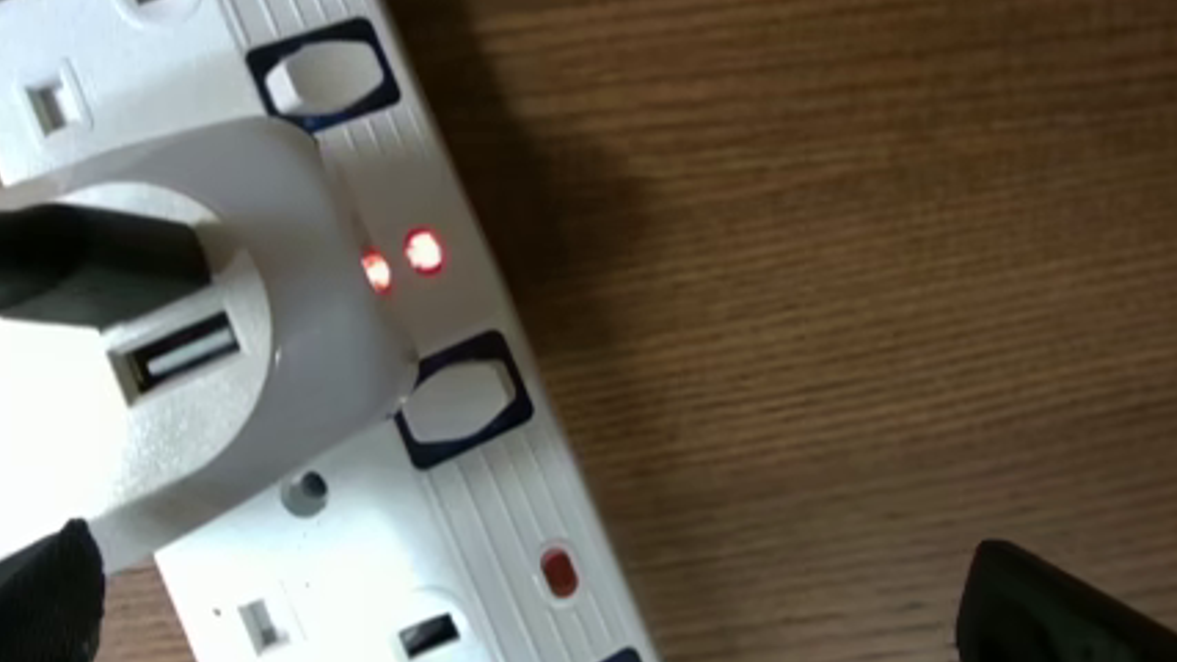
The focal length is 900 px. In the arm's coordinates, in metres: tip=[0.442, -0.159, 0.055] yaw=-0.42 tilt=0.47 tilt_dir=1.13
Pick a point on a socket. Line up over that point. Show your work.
Socket: pixel (489, 481)
Spot straight below the gripper: (529, 488)
Gap right in the picture ≈ -0.006 m
Gap up in the picture ≈ 0.001 m
Picture right, in the arm's axes = (cos(yaw), sin(yaw)) = (cos(-0.42), sin(-0.42)) = (0.913, -0.408)
Picture up, in the arm's axes = (-sin(yaw), cos(yaw)) = (0.408, 0.913)
Move = gap right × picture right + gap up × picture up = -0.006 × (0.913, -0.408) + 0.001 × (0.408, 0.913) = (-0.005, 0.003) m
New position = tip + move = (0.442, -0.159) + (-0.005, 0.003) = (0.437, -0.156) m
Distance to move = √((-0.005)² + 0.003²) = 0.006 m
Lined up before moving (within 0.02 m)? 0.006 < 0.02, so yes
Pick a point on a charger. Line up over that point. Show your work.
Charger: pixel (75, 351)
Spot straight below the gripper: (529, 488)
Gap right in the picture ≈ -0.053 m
Gap up in the picture ≈ 0.022 m
Picture right, in the arm's axes = (cos(yaw), sin(yaw)) = (cos(-0.42), sin(-0.42)) = (0.913, -0.408)
Picture up, in the arm's axes = (-sin(yaw), cos(yaw)) = (0.408, 0.913)
Move = gap right × picture right + gap up × picture up = -0.053 × (0.913, -0.408) + 0.022 × (0.408, 0.913) = (-0.039, 0.042) m
New position = tip + move = (0.442, -0.159) + (-0.039, 0.042) = (0.403, -0.117) m
Distance to move = √((-0.039)² + 0.042²) = 0.057 m
Lined up before moving (within 0.02 m)? 0.057 ≥ 0.02, so no
